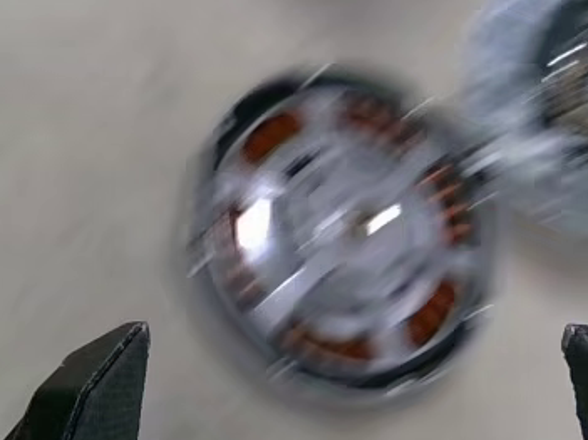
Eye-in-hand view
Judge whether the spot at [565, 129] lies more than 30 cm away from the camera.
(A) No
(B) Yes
(A) No
